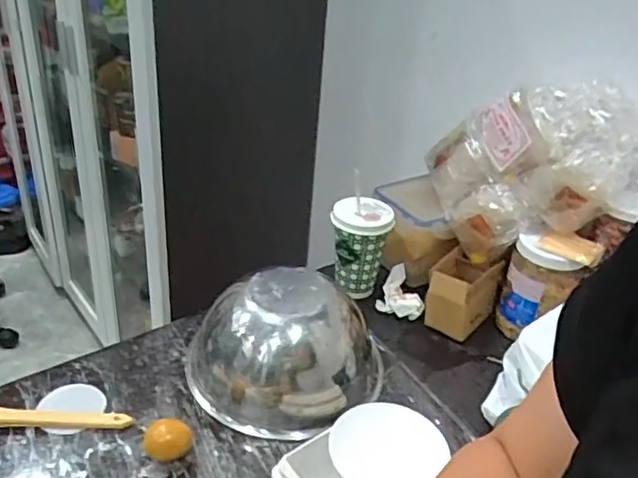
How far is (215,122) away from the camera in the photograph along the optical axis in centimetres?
109.6

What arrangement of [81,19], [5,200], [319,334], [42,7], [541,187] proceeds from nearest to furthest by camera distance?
1. [319,334]
2. [541,187]
3. [81,19]
4. [42,7]
5. [5,200]

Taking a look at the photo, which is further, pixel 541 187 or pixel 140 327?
pixel 140 327

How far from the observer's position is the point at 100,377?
2.535ft

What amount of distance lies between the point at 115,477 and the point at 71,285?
1.614 metres

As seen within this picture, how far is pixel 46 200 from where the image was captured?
7.769 ft

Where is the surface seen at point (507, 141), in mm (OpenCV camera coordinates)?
(259, -135, 865)

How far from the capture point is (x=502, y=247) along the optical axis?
0.877 meters

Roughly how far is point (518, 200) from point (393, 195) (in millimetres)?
197

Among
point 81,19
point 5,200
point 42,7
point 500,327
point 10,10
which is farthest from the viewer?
point 5,200

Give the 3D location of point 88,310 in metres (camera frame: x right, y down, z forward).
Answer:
(-0.782, 0.241, 2.046)

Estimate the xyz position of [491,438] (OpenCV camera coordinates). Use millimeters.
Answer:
(107, 125, 390)

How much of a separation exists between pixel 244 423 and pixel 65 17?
1.285 meters

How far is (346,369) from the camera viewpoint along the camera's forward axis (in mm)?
785

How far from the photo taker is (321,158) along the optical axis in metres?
1.468

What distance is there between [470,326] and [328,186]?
74.7cm

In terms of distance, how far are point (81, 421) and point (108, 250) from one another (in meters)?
1.358

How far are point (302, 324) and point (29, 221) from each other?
2.177m

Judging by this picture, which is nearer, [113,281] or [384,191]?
[384,191]

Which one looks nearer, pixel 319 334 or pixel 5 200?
pixel 319 334

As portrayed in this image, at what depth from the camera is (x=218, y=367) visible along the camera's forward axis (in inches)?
31.69

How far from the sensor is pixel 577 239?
836mm

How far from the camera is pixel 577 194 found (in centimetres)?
78.2
